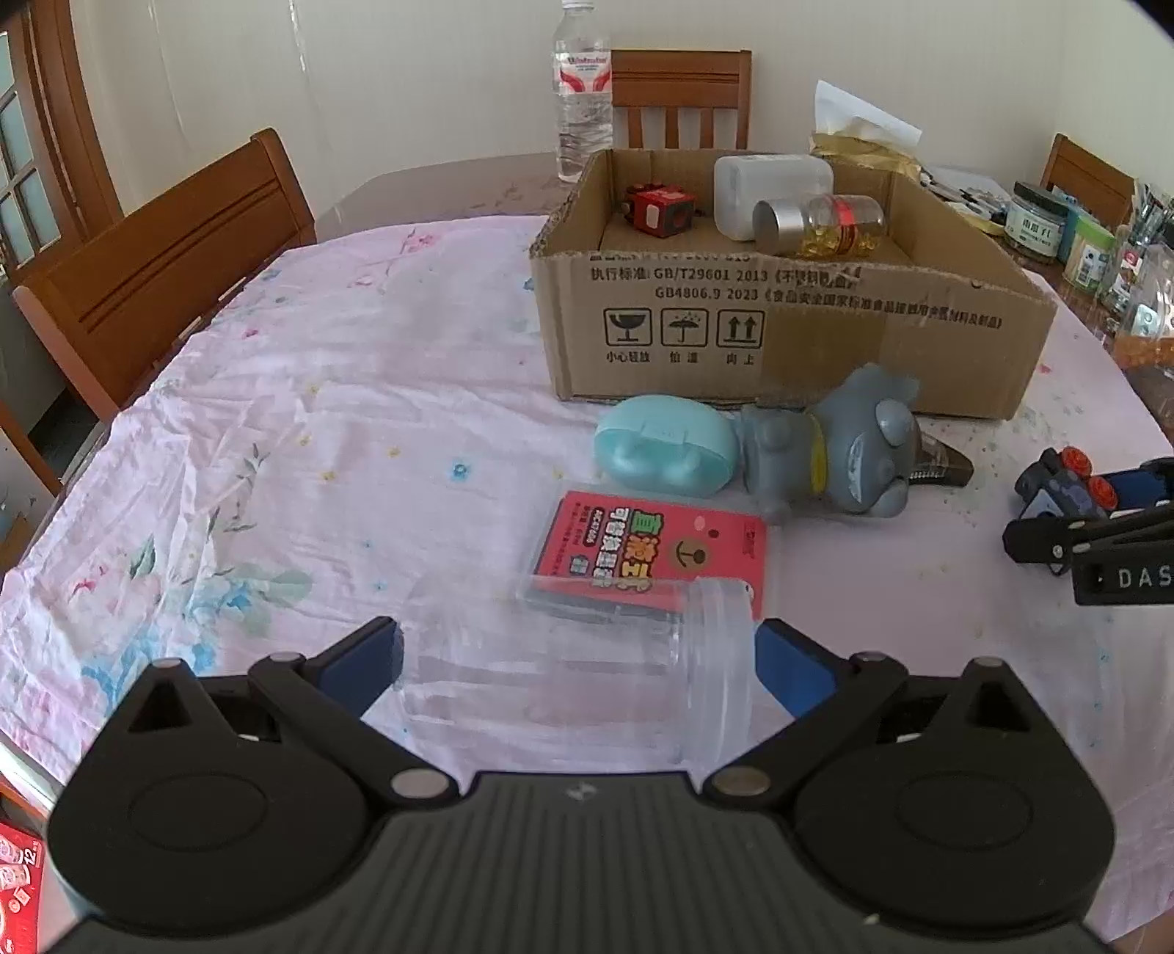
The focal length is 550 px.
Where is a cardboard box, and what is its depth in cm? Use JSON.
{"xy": [690, 312], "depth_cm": 21.5}
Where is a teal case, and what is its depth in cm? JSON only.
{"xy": [654, 442], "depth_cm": 20.8}
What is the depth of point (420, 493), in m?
0.227
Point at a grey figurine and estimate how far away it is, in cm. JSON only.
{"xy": [850, 452], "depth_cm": 17.0}
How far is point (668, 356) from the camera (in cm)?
23.3
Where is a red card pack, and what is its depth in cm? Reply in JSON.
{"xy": [617, 541], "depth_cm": 19.2}
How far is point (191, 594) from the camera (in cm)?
19.2
